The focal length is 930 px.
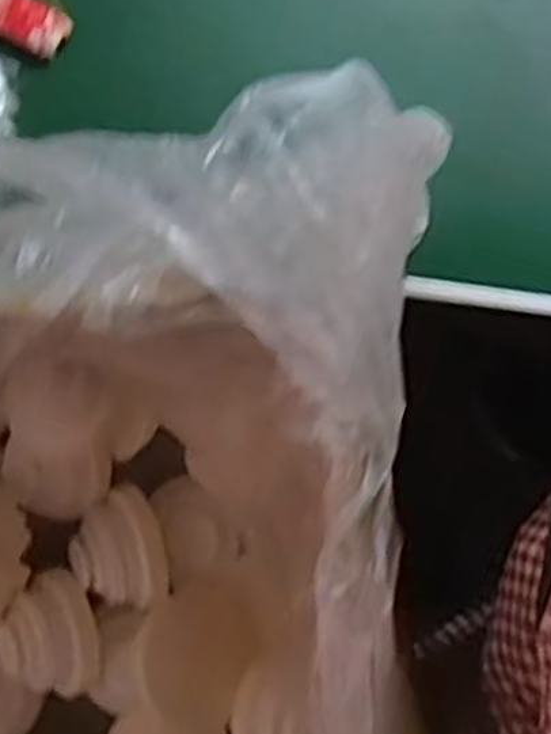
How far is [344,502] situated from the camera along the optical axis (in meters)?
0.428

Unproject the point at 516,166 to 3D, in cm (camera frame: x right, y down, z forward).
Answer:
(14.3, -12.0, 55.6)

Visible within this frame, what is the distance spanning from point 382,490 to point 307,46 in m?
0.272

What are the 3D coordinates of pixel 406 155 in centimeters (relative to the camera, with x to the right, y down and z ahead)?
(6.1, -9.9, 43.3)

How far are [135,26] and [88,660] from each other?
0.446 m

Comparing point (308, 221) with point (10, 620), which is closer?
point (308, 221)

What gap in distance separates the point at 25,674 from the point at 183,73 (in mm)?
435

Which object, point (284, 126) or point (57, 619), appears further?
point (57, 619)

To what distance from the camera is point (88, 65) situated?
1.710 feet

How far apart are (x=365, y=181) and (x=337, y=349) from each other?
7.7 cm

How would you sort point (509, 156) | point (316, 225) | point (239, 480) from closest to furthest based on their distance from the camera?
point (316, 225) < point (509, 156) < point (239, 480)

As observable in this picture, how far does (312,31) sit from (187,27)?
7.5cm

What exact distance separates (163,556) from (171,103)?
0.330 meters

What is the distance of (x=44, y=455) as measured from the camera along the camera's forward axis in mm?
683

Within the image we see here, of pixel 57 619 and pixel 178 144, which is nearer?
pixel 178 144

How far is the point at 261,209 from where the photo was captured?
1.359 ft

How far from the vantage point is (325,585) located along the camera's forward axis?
42.3 centimetres

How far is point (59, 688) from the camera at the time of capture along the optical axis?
0.696 meters

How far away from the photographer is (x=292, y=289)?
418 millimetres

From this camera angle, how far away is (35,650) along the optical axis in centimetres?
68.6

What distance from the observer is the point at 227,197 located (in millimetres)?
415

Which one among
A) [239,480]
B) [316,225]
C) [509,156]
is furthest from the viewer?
[239,480]

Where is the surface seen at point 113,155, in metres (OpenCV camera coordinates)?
(-0.079, -0.103, 0.440)
